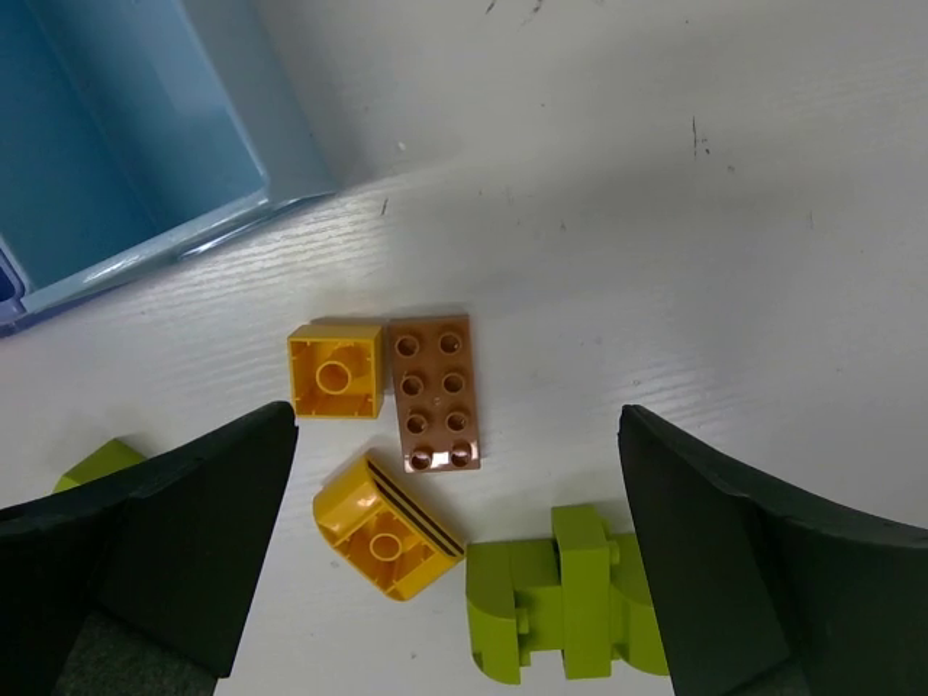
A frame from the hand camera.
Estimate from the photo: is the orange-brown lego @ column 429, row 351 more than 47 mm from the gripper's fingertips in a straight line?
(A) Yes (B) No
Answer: A
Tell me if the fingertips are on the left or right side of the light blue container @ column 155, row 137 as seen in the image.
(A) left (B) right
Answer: B
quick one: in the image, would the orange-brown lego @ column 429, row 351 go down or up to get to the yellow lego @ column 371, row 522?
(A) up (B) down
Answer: B
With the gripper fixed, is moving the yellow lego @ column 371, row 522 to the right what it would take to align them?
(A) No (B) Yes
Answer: B
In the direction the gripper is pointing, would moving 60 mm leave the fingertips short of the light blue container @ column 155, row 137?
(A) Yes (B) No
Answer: A
